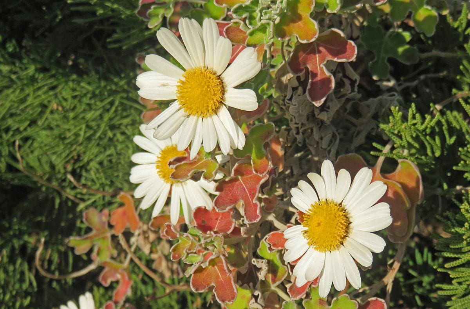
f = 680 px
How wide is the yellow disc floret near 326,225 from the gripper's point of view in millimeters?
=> 18 millimeters
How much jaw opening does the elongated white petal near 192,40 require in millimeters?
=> 6 millimeters
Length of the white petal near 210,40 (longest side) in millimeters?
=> 18 millimeters
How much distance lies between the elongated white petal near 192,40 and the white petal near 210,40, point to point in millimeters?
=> 6 millimeters
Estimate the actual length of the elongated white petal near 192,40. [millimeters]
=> 16 millimeters
